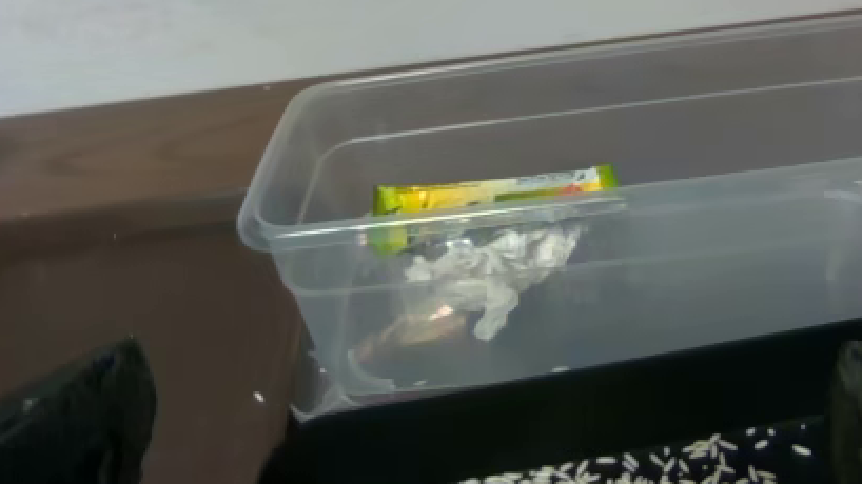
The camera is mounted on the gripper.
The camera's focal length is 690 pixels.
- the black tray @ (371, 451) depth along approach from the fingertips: 11.2 centimetres
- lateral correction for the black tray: 4.1 centimetres left
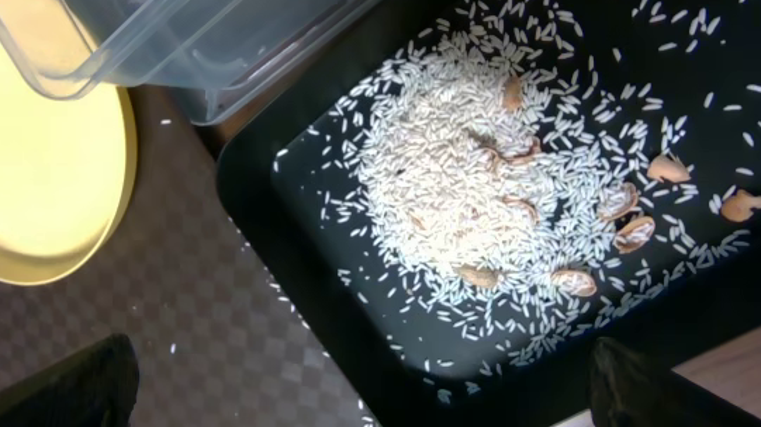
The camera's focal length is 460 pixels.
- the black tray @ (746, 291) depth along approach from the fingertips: 8.2 centimetres
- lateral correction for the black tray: 15.7 centimetres right
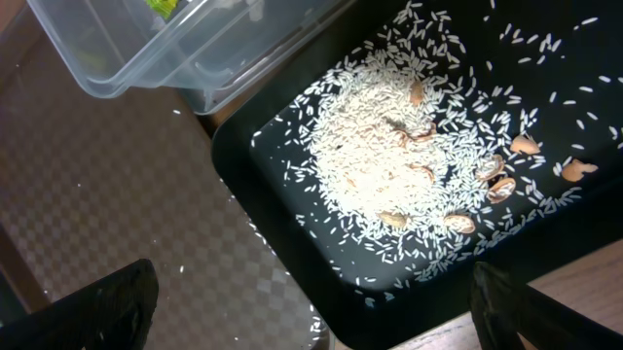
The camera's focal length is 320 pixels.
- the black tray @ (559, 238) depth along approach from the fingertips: 8.3 centimetres
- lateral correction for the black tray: 14.9 centimetres right
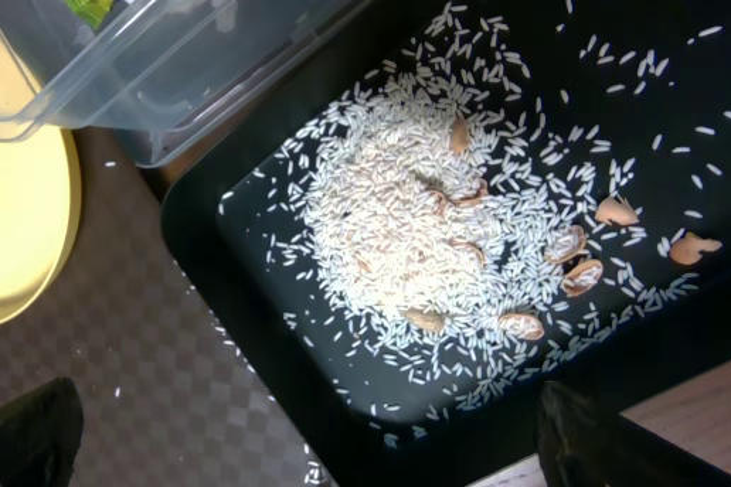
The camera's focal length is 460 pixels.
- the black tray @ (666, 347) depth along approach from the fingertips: 8.3 centimetres
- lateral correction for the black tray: 14.9 centimetres right
